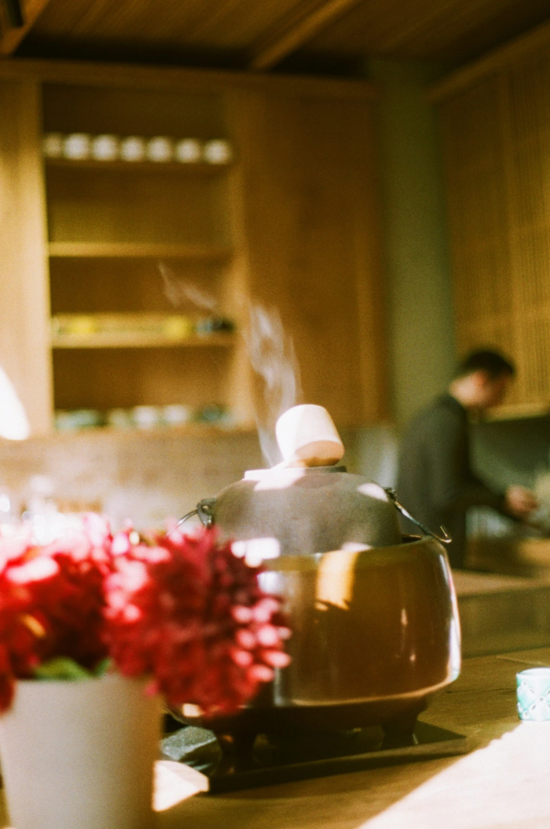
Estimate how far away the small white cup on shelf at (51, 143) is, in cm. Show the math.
Endpoints: (53, 132), (53, 157)
Physical size ≈ 9.6 cm
Size in pixels = 157 - 132 = 25 px
Focal length ≈ 1010 px
Distance from the camera = focal length · physical size / size in pixels = 1010 · 9.6 / 25 = 387.8 cm
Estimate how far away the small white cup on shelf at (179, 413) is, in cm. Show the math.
Endpoints: (162, 415), (192, 415)
Physical size ≈ 11.6 cm
Size in pixels = 192 - 162 = 30 px
Distance from the camera = focal length · physical size / size in pixels = 1010 · 11.6 / 30 = 390.5 cm
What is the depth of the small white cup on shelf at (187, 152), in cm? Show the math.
Endpoints: (175, 150), (202, 150)
Physical size ≈ 10.6 cm
Size in pixels = 202 - 175 = 27 px
Distance from the camera = focal length · physical size / size in pixels = 1010 · 10.6 / 27 = 396.5 cm
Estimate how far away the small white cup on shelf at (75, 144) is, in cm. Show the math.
Endpoints: (63, 146), (90, 146)
Physical size ≈ 10.1 cm
Size in pixels = 90 - 63 = 27 px
Distance from the camera = focal length · physical size / size in pixels = 1010 · 10.1 / 27 = 377.8 cm
